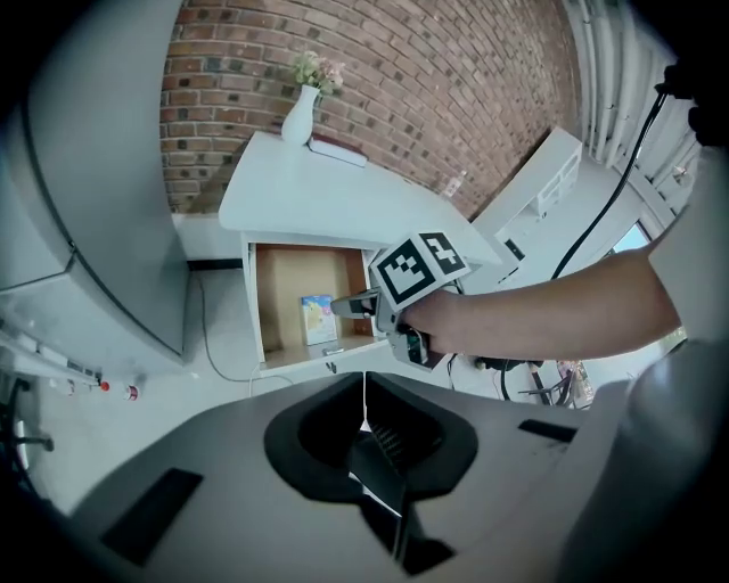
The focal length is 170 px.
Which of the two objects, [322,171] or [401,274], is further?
[322,171]

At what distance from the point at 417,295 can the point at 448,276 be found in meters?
0.04

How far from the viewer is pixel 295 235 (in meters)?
0.33

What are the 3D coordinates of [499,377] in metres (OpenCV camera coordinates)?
(1.479, 1.000, 1.507)

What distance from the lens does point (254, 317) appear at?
32.7 centimetres

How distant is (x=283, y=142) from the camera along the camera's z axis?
478 mm

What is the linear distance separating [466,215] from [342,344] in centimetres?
183.2

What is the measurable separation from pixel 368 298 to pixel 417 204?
0.67 m

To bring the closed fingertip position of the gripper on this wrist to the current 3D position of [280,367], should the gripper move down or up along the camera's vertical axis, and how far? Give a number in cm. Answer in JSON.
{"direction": "down", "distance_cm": 10.2}

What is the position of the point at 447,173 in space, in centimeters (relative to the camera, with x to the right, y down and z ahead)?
(57.8, -82.2, 103.6)

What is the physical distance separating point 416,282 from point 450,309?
5.8cm

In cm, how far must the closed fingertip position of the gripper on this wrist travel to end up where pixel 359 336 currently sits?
41.7

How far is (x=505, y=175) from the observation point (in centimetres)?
122.6

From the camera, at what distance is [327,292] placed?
1.776ft

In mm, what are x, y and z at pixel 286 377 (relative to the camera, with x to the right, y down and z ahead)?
(-406, 456, 770)

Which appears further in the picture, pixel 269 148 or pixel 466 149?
pixel 466 149

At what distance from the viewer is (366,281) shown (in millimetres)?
510

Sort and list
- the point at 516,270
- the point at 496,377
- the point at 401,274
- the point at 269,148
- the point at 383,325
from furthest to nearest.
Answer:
the point at 496,377, the point at 516,270, the point at 269,148, the point at 383,325, the point at 401,274

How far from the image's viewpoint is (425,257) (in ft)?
0.51

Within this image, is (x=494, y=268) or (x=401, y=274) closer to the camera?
(x=401, y=274)

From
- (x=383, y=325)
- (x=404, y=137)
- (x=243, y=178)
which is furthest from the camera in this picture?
(x=404, y=137)

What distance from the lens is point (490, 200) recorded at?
1422mm

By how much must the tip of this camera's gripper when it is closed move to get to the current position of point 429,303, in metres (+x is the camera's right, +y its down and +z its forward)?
(0.066, -0.035, 0.084)

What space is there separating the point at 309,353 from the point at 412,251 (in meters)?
0.34

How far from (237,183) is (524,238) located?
277.5 cm

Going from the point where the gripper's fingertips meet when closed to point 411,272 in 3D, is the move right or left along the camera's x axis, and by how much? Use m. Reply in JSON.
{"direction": "right", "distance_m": 0.037}

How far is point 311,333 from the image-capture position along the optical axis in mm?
471
